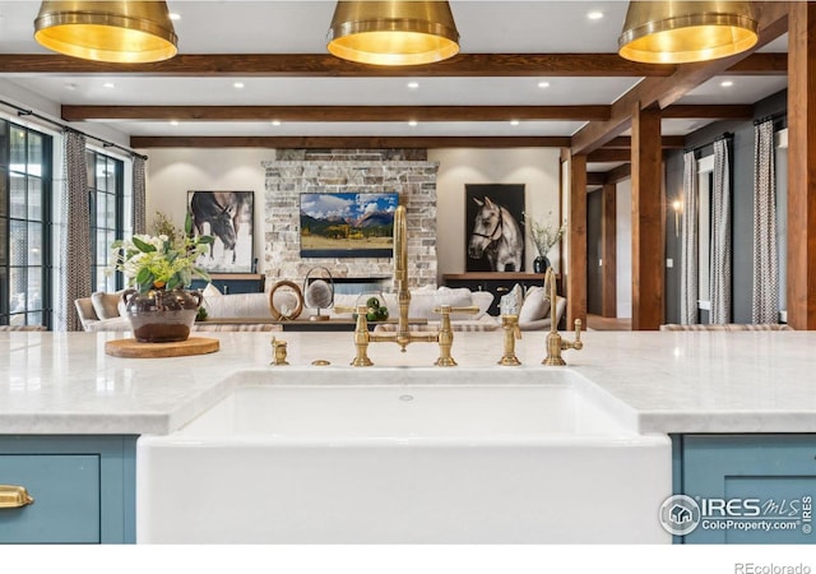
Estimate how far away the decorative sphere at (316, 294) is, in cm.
447.7
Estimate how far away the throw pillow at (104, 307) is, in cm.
518.0
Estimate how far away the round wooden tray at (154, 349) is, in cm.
173.3
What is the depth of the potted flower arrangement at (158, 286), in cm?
179.4
